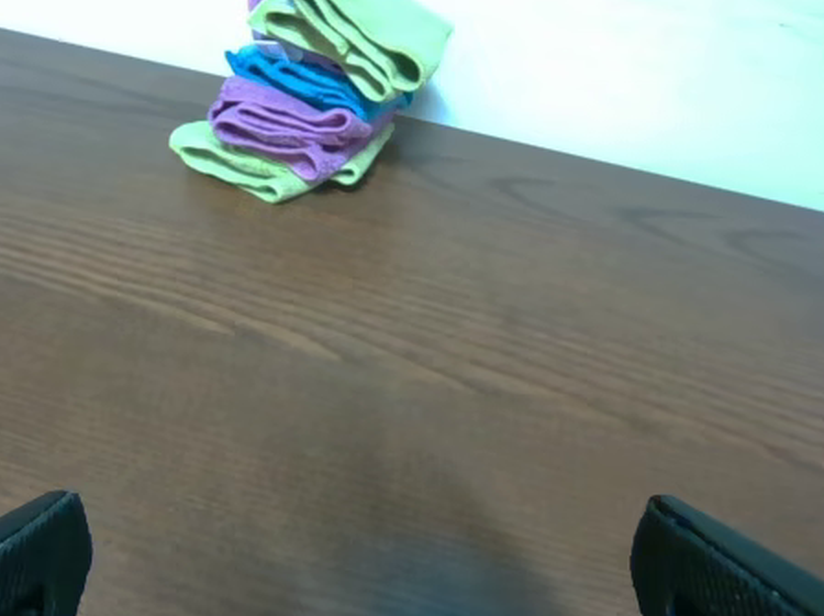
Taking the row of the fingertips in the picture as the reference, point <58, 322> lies above it.
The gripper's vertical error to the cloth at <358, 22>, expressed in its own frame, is 7 centimeters up.
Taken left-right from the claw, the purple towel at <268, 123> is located 6 centimeters to the left.
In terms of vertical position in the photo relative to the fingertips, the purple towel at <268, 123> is further up.
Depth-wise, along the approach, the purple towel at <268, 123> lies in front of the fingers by 38 centimeters.
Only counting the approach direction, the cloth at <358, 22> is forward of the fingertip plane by 38 centimeters.
